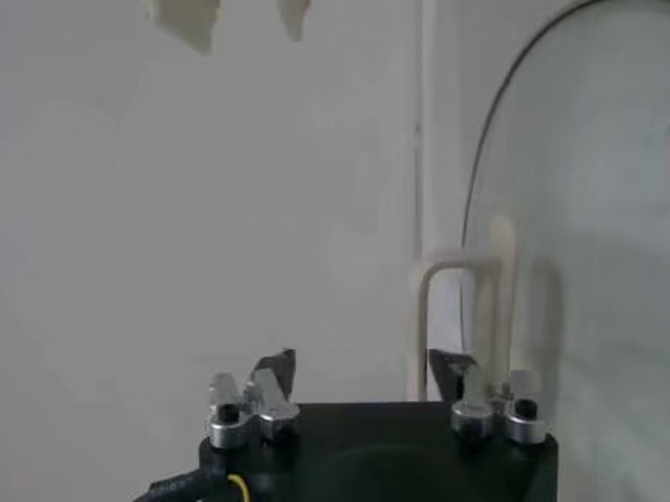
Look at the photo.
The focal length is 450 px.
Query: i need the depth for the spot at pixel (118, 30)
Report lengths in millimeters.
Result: about 524 mm
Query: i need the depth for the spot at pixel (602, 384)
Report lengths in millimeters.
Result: about 174 mm
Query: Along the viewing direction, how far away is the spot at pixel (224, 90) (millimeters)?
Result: about 542 mm
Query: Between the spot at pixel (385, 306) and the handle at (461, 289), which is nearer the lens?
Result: the handle at (461, 289)
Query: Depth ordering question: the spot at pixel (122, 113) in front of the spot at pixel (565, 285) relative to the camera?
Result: nope
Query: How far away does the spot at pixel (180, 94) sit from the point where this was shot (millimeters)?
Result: about 541 mm
